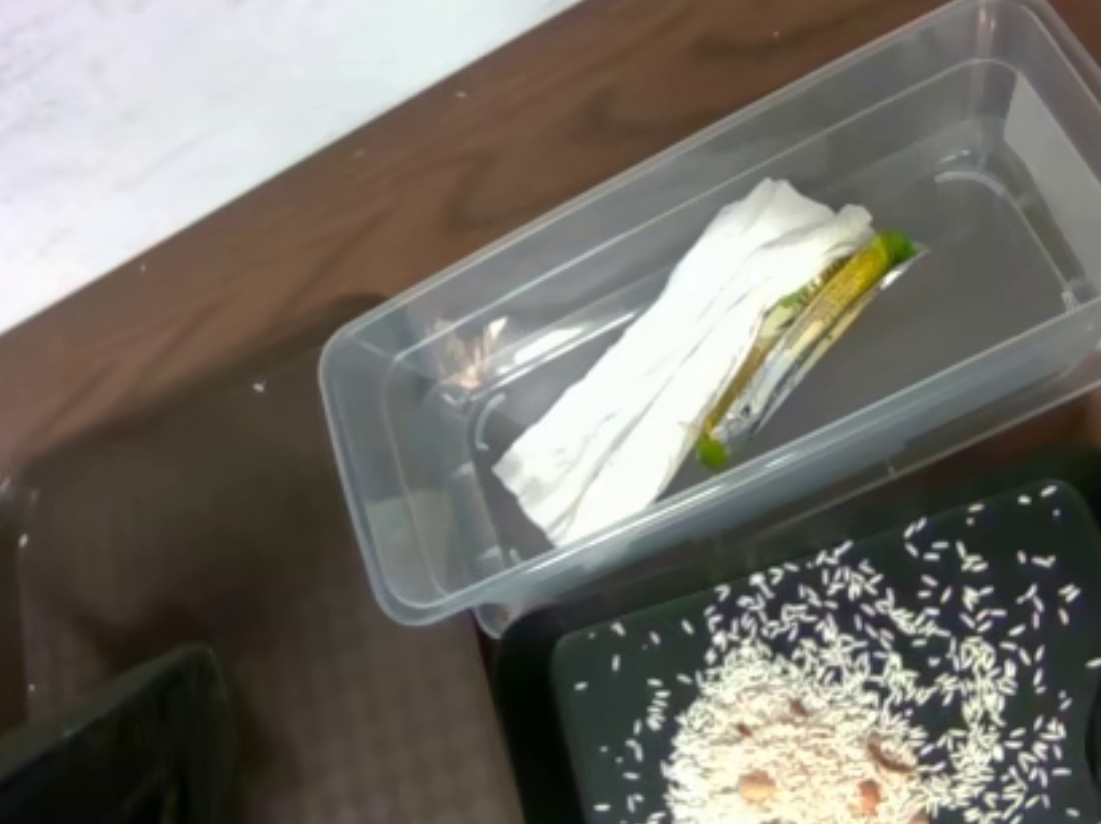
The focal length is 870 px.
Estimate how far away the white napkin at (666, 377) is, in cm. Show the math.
Physical span ≈ 19.6 cm
Edge pixels: (537, 524), (820, 205)
Span in pixels = √((820 − 537)² + (524 − 205)²) = 426 px
Depth = focal length × physical span / span in pixels = 870 × 19.6 / 426 = 40.0 cm
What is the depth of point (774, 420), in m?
0.396
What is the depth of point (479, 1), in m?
0.483
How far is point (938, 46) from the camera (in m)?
0.336
